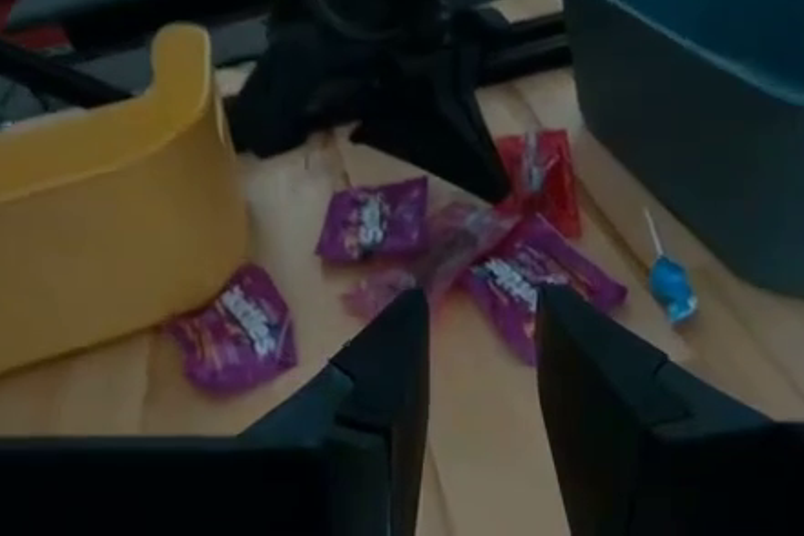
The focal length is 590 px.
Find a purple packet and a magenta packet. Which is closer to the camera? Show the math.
Purple packet: pixel (374, 223), depth ≈ 37.7 cm
Magenta packet: pixel (236, 336), depth ≈ 31.8 cm
Compare the depths: 31.8 < 37.7
Answer: magenta packet
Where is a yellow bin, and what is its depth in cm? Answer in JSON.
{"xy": [20, 243], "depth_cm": 27.9}
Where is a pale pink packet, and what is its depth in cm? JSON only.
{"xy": [467, 226], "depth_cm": 36.8}
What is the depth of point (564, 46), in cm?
51.8
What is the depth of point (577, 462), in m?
0.082
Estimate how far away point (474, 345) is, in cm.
30.5
